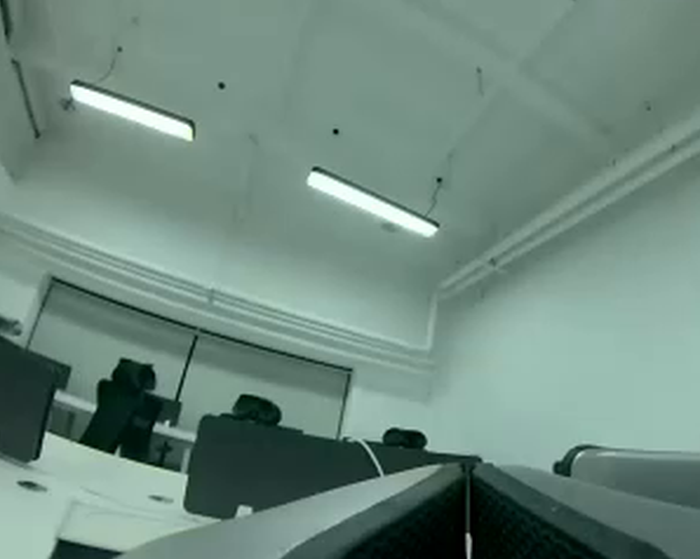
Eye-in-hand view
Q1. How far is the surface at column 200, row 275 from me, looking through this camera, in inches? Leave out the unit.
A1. 154.7

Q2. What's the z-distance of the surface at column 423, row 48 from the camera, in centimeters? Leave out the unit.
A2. 226.7

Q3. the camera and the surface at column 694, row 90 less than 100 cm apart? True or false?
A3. false

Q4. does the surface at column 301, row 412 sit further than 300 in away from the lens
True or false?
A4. false

